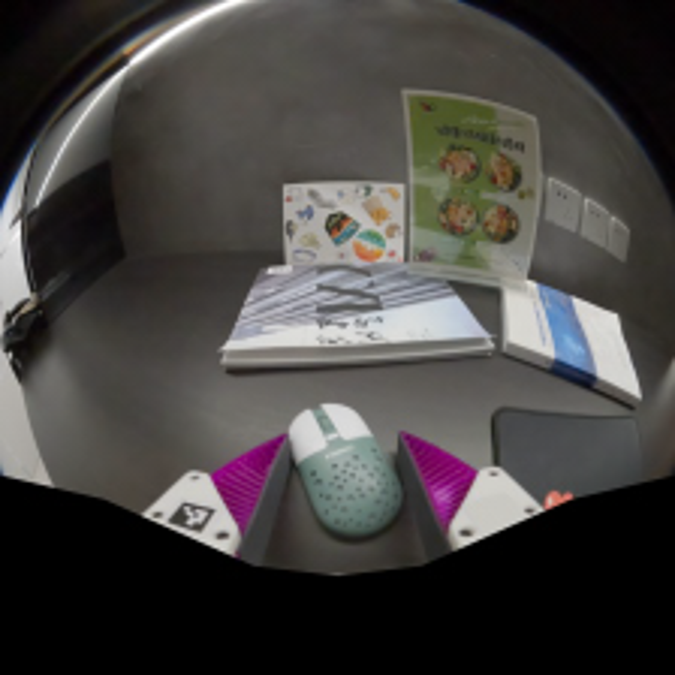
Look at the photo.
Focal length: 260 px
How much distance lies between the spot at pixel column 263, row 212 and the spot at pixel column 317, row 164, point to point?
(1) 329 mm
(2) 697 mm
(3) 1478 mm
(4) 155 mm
4
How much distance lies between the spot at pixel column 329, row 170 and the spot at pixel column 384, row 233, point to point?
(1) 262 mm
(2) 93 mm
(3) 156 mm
3
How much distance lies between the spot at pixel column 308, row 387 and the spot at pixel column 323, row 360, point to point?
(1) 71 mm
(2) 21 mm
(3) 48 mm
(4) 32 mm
4
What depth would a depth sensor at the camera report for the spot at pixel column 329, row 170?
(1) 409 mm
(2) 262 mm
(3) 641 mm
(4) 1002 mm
1
